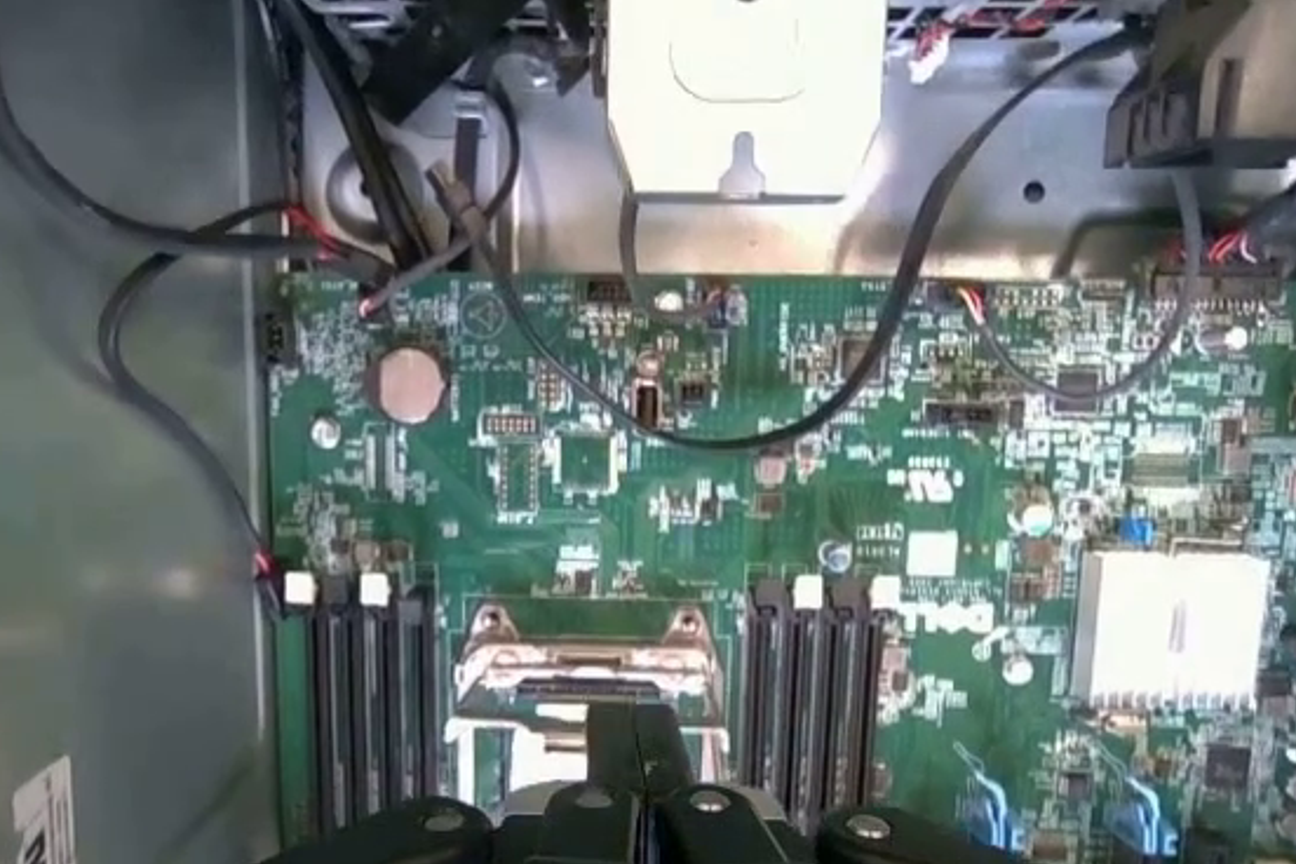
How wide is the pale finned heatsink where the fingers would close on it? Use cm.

roughly 5.1 centimetres

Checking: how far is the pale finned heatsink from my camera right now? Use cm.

Roughly 24.8 centimetres from the viewpoint.

